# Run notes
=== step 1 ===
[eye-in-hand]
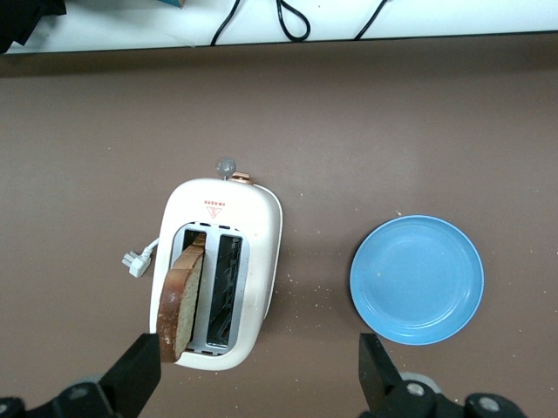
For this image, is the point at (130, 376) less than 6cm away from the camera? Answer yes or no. no
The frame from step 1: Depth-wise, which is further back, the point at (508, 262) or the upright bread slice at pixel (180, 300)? Between the point at (508, 262) and the upright bread slice at pixel (180, 300), the more distant from the lens is the point at (508, 262).
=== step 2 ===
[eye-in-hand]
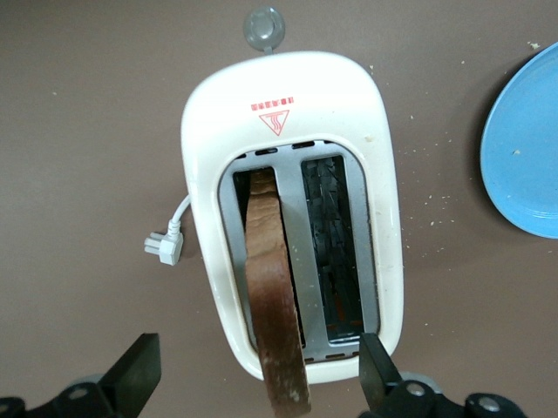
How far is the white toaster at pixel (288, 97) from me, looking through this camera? In this image, the depth of the white toaster at pixel (288, 97) is roughly 18.6cm.
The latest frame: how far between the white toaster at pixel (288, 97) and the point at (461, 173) As the crow flies, the white toaster at pixel (288, 97) to the point at (461, 173) is 25.2cm.
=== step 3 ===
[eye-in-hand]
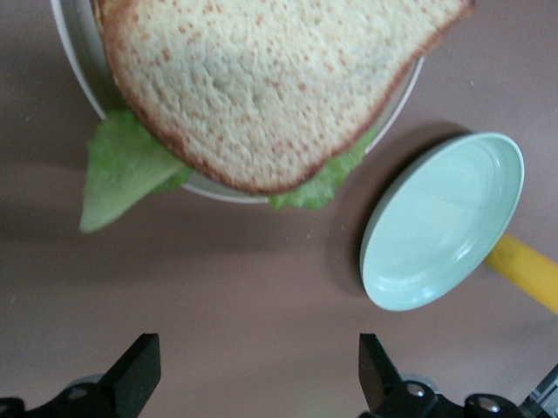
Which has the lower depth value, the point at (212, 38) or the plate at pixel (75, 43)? Weighing the point at (212, 38) against the plate at pixel (75, 43) for camera distance, the nearer is the point at (212, 38).
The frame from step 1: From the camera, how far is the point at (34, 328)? In camera coordinates, the point at (34, 328) has a depth of 56.1cm.
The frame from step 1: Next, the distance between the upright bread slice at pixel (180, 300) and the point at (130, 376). The distance from the upright bread slice at pixel (180, 300) to the point at (130, 376) is 19.2cm.
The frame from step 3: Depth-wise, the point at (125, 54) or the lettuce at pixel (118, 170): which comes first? Comparing the point at (125, 54) and the lettuce at pixel (118, 170), the smaller distance from the camera belongs to the point at (125, 54).
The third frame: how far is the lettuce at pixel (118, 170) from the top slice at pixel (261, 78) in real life The direct distance between the top slice at pixel (261, 78) and the lettuce at pixel (118, 170) works out to 6.8cm.
